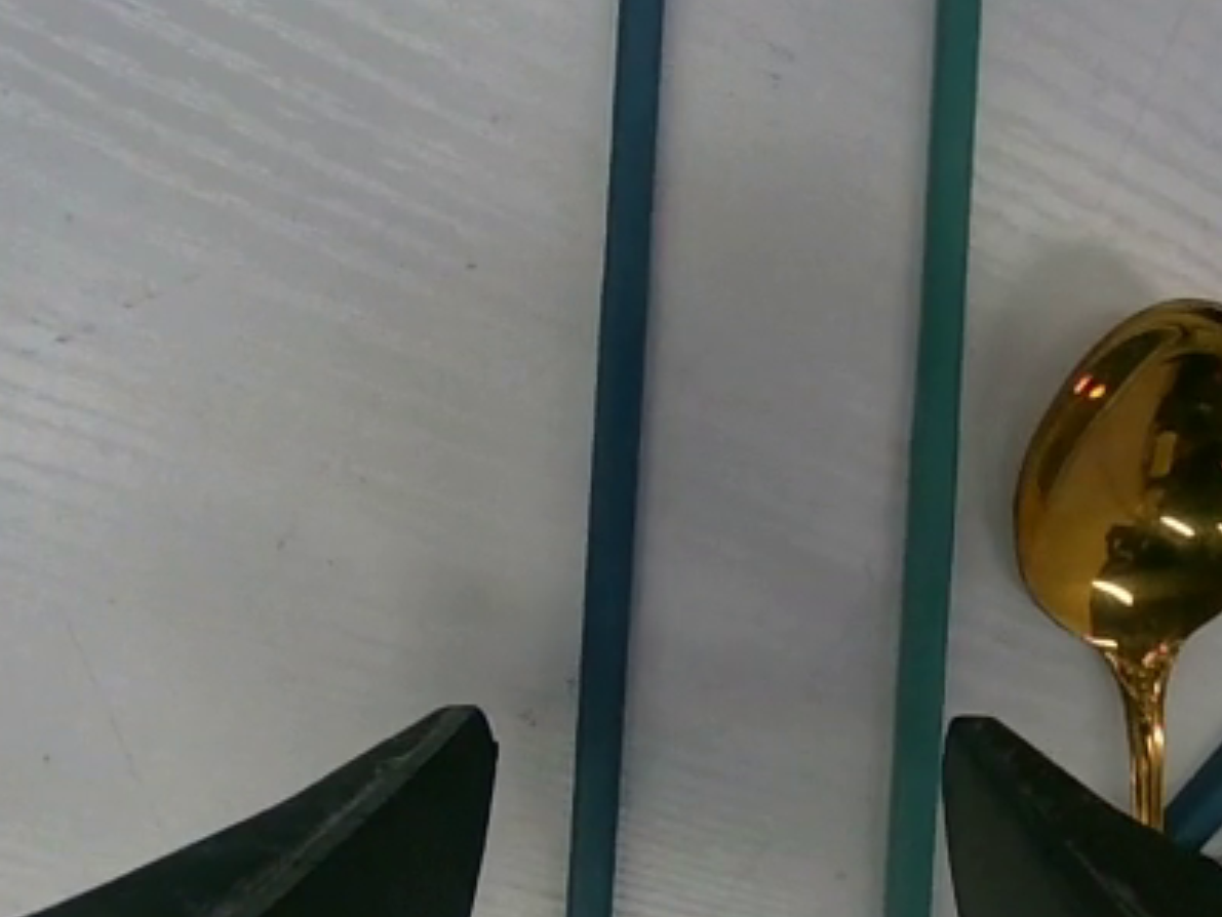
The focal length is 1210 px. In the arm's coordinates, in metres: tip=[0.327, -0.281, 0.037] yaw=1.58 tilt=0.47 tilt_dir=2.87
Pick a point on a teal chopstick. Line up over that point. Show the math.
Teal chopstick: at (946, 121)
Where the gripper would land: (704, 676)
Error right in the image ≈ 0.029 m
Error up in the image ≈ 0.071 m
Image right, in the arm's axes = (cos(yaw), sin(yaw)) = (cos(1.58), sin(1.58)) = (-0.009, 1.000)
Image up, in the arm's axes = (-sin(yaw), cos(yaw)) = (-1.000, -0.009)
Move = error right * image right + error up * image up = 0.029 * (-0.009, 1.000) + 0.071 * (-1.000, -0.009) = (-0.071, 0.028) m
Goal = tip + move = (0.327, -0.281) + (-0.071, 0.028) = (0.256, -0.253) m
Length of the move = sqrt((-0.071)^2 + 0.028^2) = 0.076 m
Lined up already (within 0.02 m)? 0.076 >= 0.02, so no
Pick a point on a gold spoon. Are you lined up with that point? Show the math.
Gold spoon: at (1152, 496)
Where the gripper would land: (704, 676)
Error right in the image ≈ 0.050 m
Error up in the image ≈ 0.032 m
Image right, in the arm's axes = (cos(yaw), sin(yaw)) = (cos(1.58), sin(1.58)) = (-0.009, 1.000)
Image up, in the arm's axes = (-sin(yaw), cos(yaw)) = (-1.000, -0.009)
Move = error right * image right + error up * image up = 0.050 * (-0.009, 1.000) + 0.032 * (-1.000, -0.009) = (-0.032, 0.050) m
Goal = tip + move = (0.327, -0.281) + (-0.032, 0.050) = (0.295, -0.231) m
Length of the move = sqrt((-0.032)^2 + 0.050^2) = 0.059 m
Lined up (within 0.02 m)? 0.059 >= 0.02, so no
